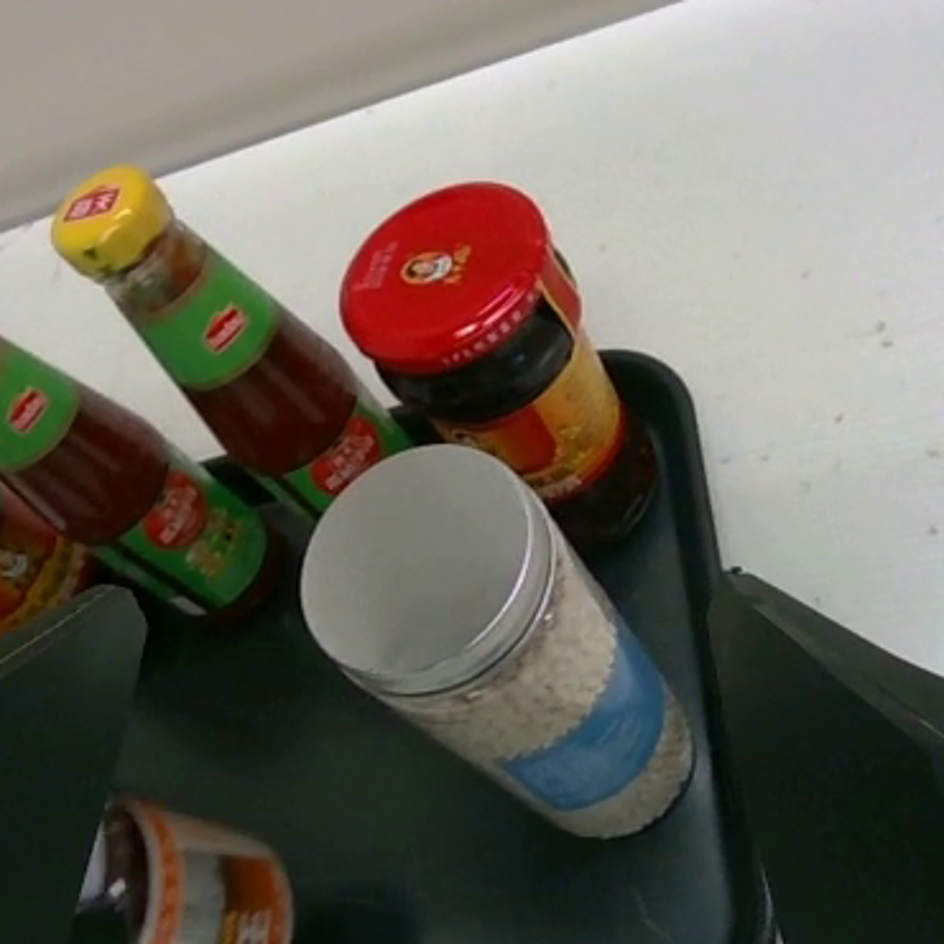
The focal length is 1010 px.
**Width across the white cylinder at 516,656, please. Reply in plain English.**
The width of the white cylinder at 516,656 is 53 mm.

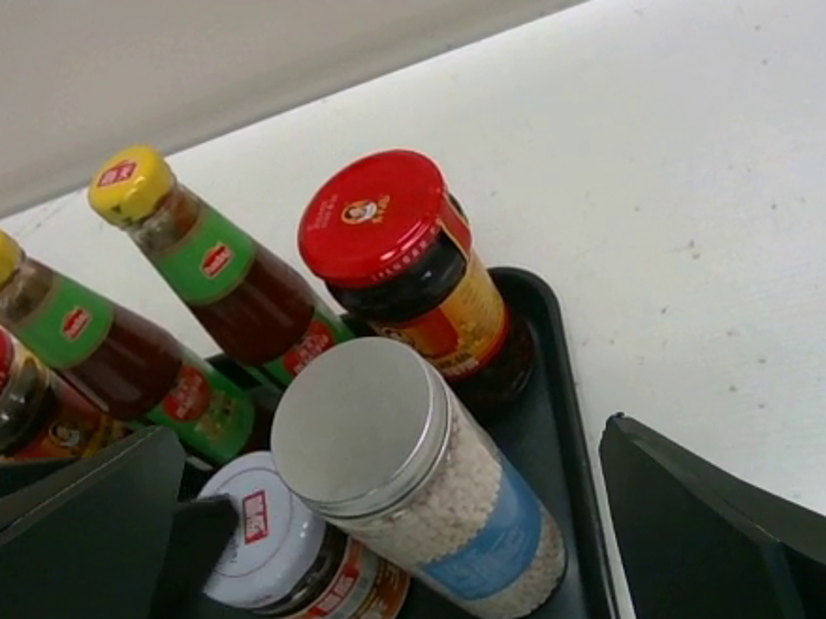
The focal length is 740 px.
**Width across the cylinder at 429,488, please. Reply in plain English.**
The width of the cylinder at 429,488 is 55 mm.

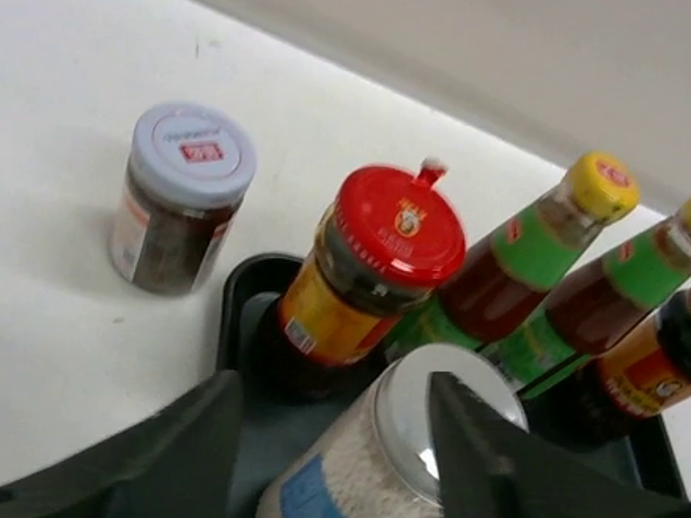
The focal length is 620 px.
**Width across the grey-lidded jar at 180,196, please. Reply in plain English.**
The width of the grey-lidded jar at 180,196 is 56 mm.

